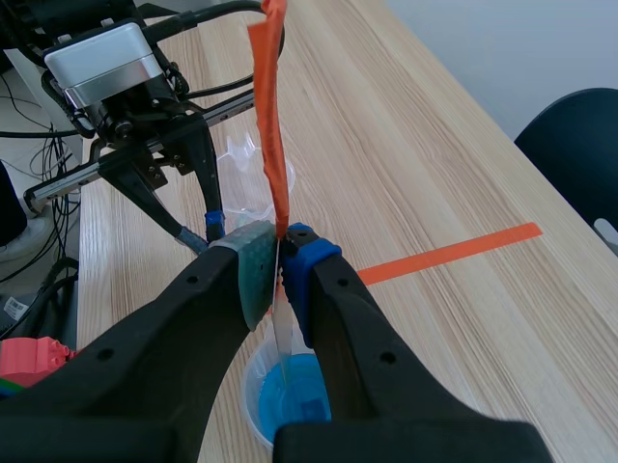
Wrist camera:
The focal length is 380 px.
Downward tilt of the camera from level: 56 degrees
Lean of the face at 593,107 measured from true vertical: 56 degrees
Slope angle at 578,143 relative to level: 59 degrees
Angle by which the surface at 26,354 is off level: 18 degrees
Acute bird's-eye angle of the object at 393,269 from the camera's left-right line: 16 degrees
